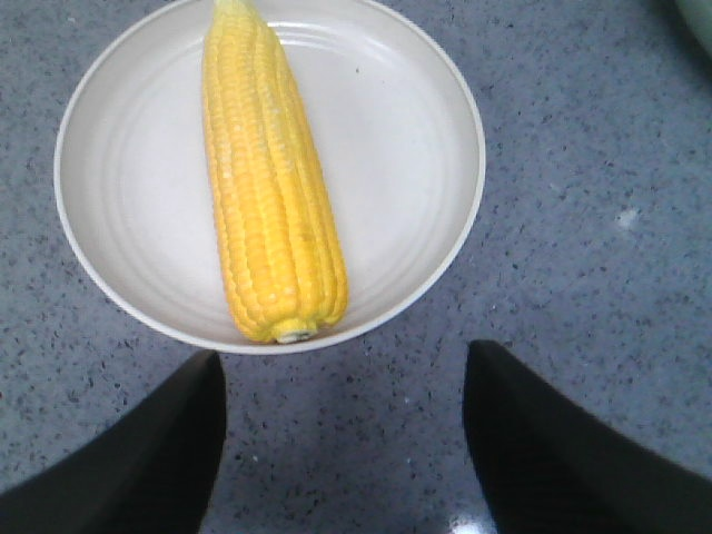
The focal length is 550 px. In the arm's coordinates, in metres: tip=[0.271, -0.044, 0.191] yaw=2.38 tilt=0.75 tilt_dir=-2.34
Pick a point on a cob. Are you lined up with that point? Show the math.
Cob: at (283, 269)
Going straight down, the gripper lands at: (335, 415)
Error right in the image ≈ -0.021 m
Error up in the image ≈ 0.048 m
Image right, in the arm's axes = (cos(yaw), sin(yaw)) = (cos(2.38), sin(2.38)) = (-0.724, 0.690)
Image up, in the arm's axes = (-sin(yaw), cos(yaw)) = (-0.690, -0.724)
Move = error right × image right + error up × image up = -0.021 × (-0.724, 0.690) + 0.048 × (-0.690, -0.724) = (-0.018, -0.049) m
Goal = tip + move = (0.271, -0.044) + (-0.018, -0.049) = (0.253, -0.093) m
Distance to move = √((-0.018)² + (-0.049)²) = 0.052 m
Lined up (within 0.02 m)? 0.052 ≥ 0.02, so no
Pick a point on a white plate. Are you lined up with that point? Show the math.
White plate: at (394, 117)
Going straight down, the gripper lands at: (335, 415)
Error right in the image ≈ 0.029 m
Error up in the image ≈ 0.148 m
Image right, in the arm's axes = (cos(yaw), sin(yaw)) = (cos(2.38), sin(2.38)) = (-0.724, 0.690)
Image up, in the arm's axes = (-sin(yaw), cos(yaw)) = (-0.690, -0.724)
Move = error right × image right + error up × image up = 0.029 × (-0.724, 0.690) + 0.148 × (-0.690, -0.724) = (-0.123, -0.087) m
Goal = tip + move = (0.271, -0.044) + (-0.123, -0.087) = (0.148, -0.131) m
Distance to move = √((-0.123)² + (-0.087)²) = 0.151 m
Lined up (within 0.02 m)? 0.151 ≥ 0.02, so no
